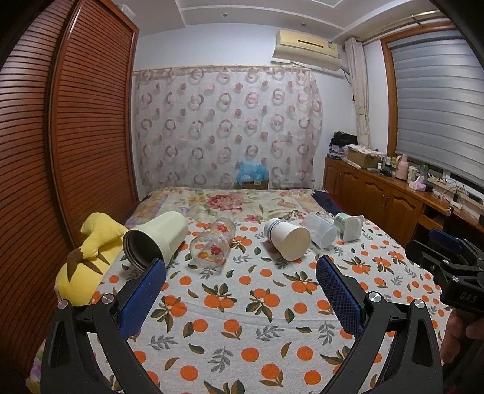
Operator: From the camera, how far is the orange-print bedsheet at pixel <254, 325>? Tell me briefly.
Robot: Looks like 21.4 cm.
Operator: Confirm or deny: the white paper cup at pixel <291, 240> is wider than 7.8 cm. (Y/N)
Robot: N
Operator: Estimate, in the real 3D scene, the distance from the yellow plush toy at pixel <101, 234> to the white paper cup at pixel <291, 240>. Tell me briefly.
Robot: approx 56.4 cm
